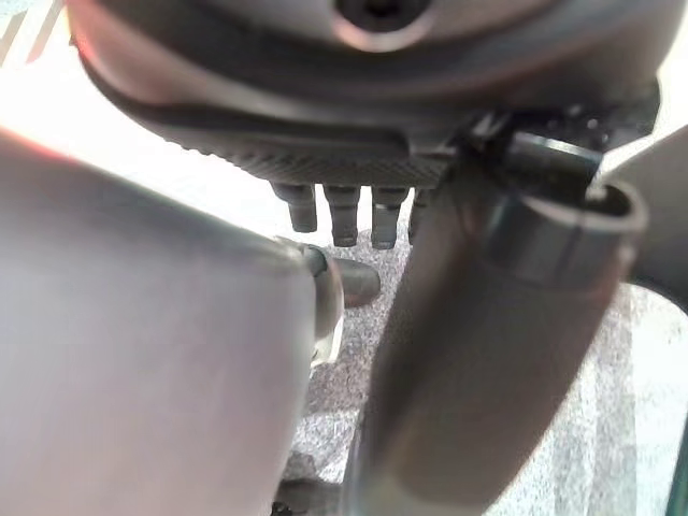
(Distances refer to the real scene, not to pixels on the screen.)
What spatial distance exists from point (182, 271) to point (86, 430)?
0.049 m

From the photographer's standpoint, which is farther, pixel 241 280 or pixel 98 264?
pixel 241 280

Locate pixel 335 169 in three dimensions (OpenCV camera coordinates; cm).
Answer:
(-0.5, -2.2, 7.0)

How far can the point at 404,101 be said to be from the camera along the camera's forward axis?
0.168ft

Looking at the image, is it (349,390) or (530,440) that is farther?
(349,390)

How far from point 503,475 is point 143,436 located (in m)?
0.102

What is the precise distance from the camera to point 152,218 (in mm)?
99

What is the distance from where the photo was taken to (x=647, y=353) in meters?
0.571

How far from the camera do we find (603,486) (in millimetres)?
534

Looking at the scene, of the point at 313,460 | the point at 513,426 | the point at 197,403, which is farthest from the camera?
the point at 313,460

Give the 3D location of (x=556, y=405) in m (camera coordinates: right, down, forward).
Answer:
(0.043, 0.029, 0.071)

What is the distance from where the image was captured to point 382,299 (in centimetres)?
50.5

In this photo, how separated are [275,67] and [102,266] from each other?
7.2 centimetres

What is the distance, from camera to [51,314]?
0.249ft

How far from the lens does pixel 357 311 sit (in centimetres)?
49.6

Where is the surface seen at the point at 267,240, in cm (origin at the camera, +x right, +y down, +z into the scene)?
(-4.4, -1.5, 15.6)

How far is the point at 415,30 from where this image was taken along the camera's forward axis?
0.148 feet

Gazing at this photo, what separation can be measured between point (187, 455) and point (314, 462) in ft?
1.311

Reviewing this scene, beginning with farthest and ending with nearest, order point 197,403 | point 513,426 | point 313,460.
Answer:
point 313,460
point 197,403
point 513,426

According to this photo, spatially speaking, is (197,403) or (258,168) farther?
(197,403)

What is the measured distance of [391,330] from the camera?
7.8 cm

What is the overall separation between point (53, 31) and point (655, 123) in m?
0.740

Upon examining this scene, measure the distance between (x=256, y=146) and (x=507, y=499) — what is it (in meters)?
0.627
